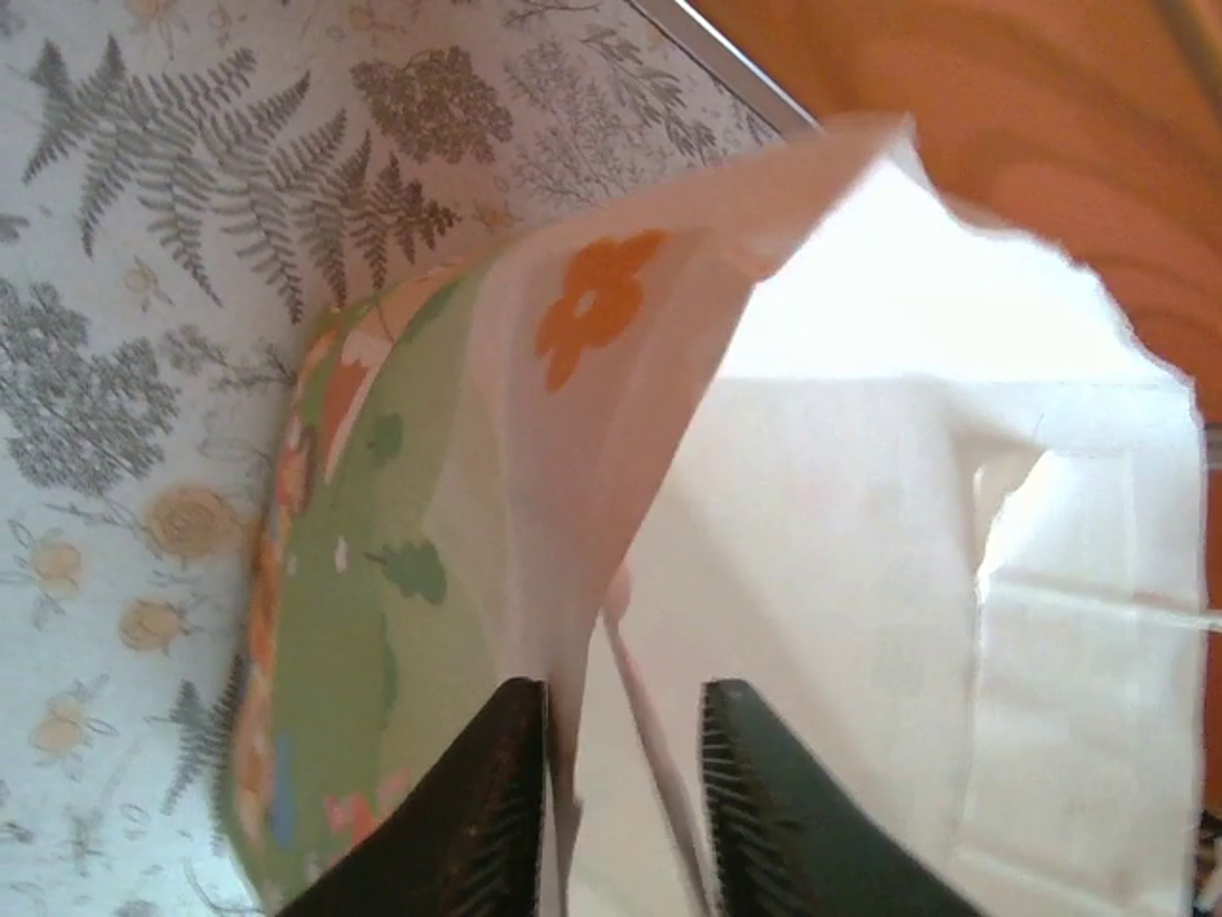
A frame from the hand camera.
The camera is 321 mm above the tabletop.
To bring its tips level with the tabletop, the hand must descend 245 mm.
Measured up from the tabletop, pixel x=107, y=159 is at 0 mm.
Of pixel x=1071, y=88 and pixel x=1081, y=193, pixel x=1071, y=88 is higher.
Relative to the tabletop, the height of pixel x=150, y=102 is 0 mm.
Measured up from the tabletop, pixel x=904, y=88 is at 47 mm.
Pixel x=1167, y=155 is 144 mm above the tabletop.
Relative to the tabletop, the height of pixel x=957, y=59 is 82 mm.
